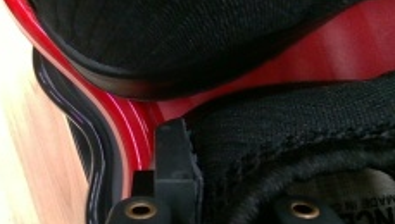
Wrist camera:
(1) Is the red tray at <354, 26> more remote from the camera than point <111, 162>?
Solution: No
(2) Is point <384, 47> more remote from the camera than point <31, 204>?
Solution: No
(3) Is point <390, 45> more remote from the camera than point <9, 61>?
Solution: No
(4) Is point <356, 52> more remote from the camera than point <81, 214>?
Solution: No
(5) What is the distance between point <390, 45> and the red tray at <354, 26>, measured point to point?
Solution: 1.3 centimeters
